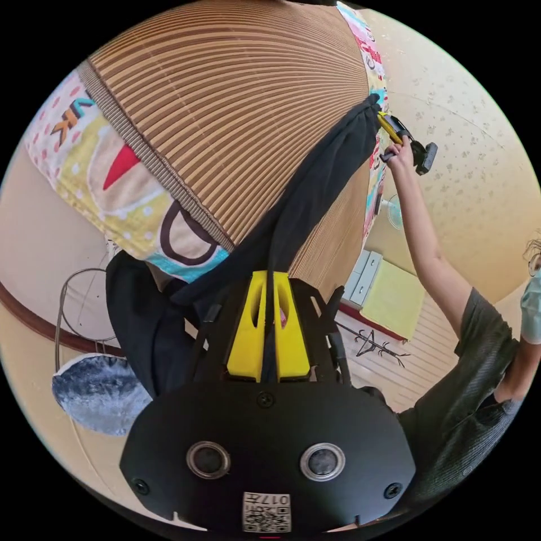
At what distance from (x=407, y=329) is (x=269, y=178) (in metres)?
3.157

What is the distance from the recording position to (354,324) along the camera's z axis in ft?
8.630

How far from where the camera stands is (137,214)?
13.3 cm

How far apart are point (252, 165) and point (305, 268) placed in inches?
15.71

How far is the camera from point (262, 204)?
260 mm

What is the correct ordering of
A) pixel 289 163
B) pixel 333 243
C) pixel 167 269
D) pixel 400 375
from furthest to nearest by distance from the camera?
pixel 400 375
pixel 333 243
pixel 289 163
pixel 167 269

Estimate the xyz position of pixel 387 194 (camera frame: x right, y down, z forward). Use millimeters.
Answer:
(1495, -1046, 1582)

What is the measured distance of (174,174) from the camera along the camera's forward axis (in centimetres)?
13.6

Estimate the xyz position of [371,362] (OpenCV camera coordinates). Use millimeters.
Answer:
(1805, 1584, 2319)

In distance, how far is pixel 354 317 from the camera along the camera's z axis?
270.1cm

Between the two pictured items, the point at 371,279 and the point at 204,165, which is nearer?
the point at 204,165

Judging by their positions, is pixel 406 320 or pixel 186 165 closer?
pixel 186 165

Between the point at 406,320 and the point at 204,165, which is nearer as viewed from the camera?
the point at 204,165

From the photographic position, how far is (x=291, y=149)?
0.256 meters

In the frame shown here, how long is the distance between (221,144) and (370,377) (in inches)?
135.63

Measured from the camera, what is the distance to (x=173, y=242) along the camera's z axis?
17.9 centimetres

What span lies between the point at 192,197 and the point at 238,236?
97 mm

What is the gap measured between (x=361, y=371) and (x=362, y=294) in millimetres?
1447

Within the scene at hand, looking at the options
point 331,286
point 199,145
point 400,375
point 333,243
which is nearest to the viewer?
point 199,145

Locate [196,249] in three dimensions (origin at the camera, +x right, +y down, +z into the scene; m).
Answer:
(-0.105, -0.035, 0.204)

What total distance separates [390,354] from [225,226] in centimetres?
326.4

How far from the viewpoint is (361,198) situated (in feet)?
2.729

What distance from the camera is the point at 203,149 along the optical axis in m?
0.147
